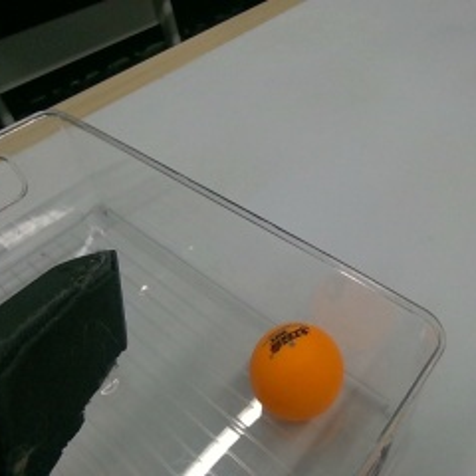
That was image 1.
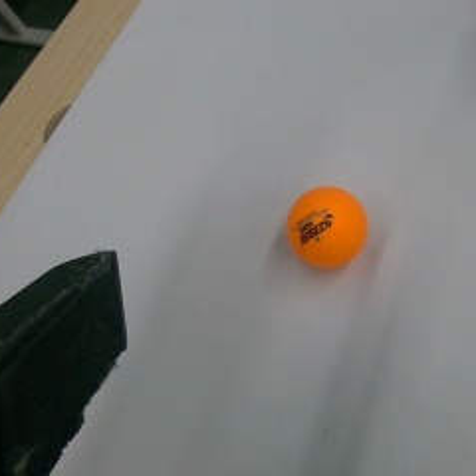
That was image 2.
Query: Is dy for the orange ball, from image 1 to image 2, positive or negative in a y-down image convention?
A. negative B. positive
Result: A
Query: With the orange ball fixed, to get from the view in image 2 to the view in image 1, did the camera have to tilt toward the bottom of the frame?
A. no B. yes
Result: A
